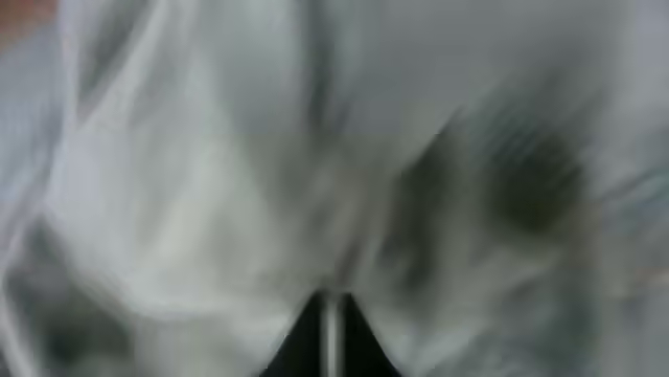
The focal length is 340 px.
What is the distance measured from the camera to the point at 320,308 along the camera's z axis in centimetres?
8.2

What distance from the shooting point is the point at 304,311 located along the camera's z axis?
0.080m

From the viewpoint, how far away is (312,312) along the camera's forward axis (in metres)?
0.079

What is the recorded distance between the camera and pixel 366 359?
0.060 meters
